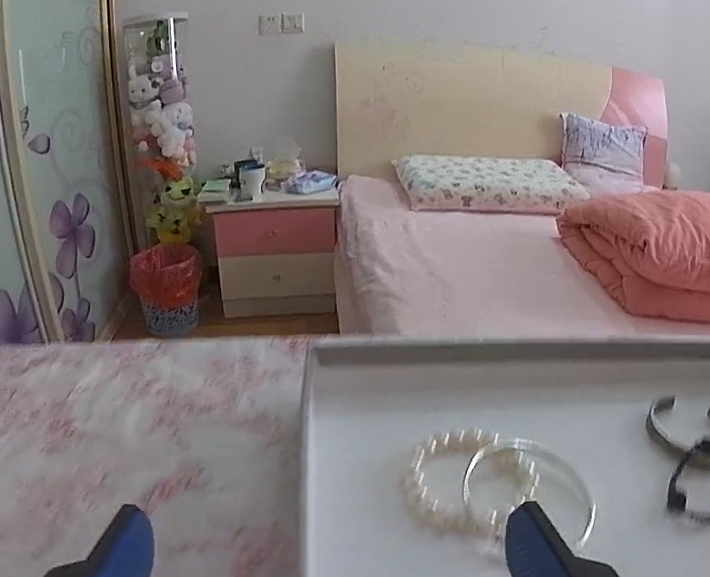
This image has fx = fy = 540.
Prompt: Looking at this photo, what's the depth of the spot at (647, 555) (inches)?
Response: approximately 8.1 in

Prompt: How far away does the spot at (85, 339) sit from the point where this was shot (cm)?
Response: approximately 166.6 cm

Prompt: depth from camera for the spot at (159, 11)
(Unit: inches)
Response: approximately 73.8 in

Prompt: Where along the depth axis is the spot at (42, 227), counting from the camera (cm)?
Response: approximately 139.4 cm

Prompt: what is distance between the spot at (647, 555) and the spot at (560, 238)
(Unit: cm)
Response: approximately 149.5 cm

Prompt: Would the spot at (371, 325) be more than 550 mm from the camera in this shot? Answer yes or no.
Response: yes

